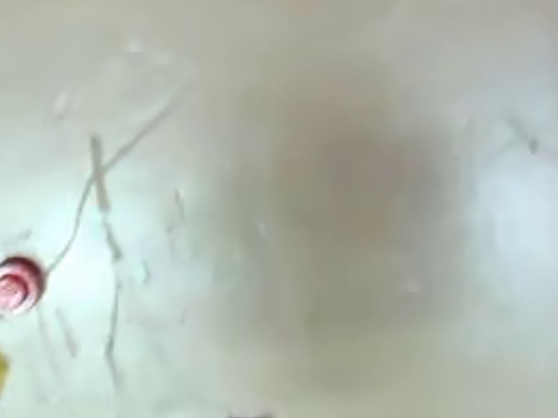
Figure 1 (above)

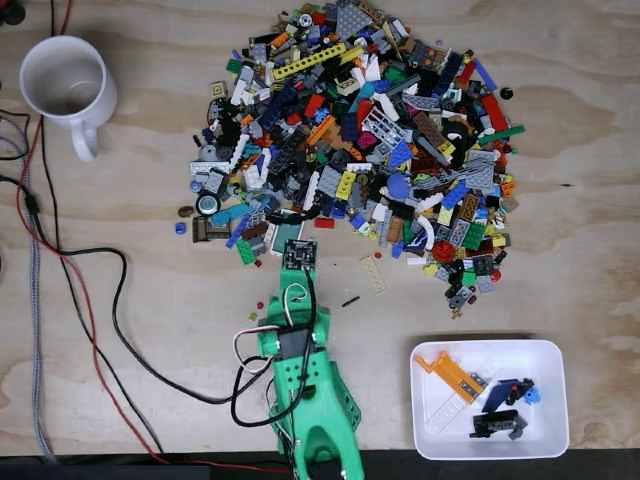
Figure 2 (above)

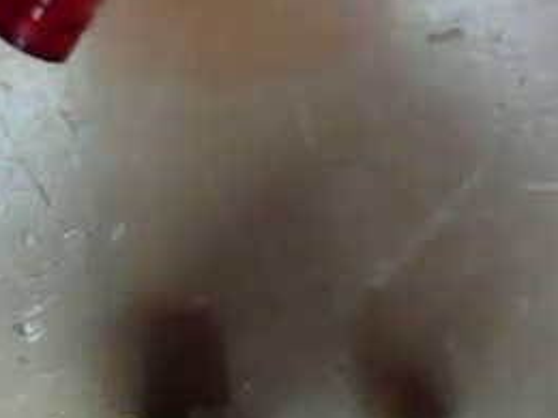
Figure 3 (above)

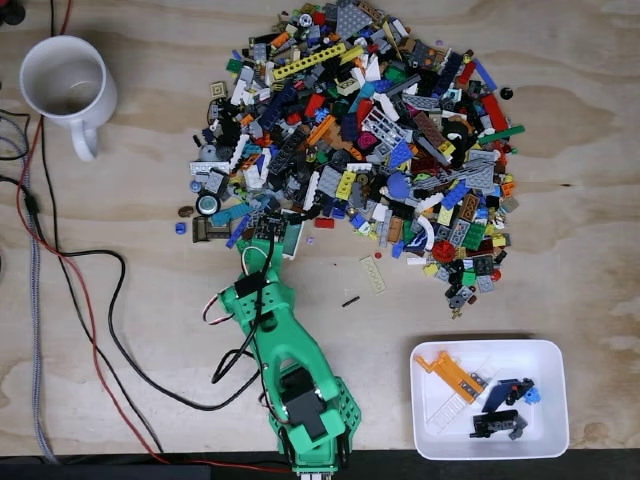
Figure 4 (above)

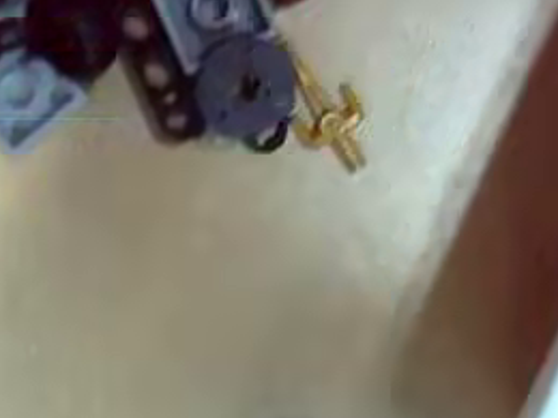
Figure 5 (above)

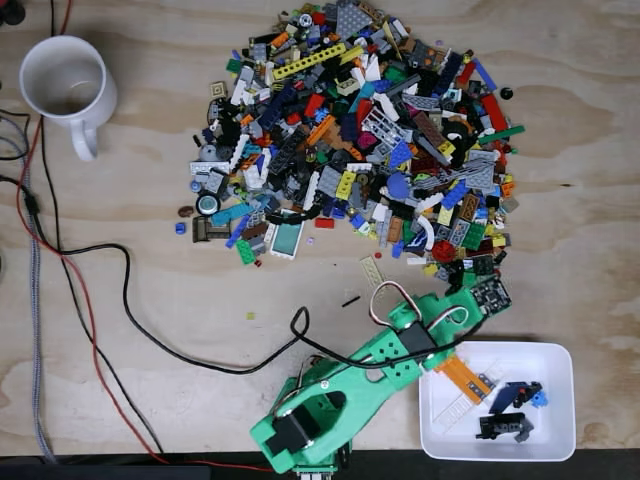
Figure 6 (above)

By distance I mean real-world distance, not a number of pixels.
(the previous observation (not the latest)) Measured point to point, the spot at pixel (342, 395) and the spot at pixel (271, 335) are 1.8 centimetres apart.
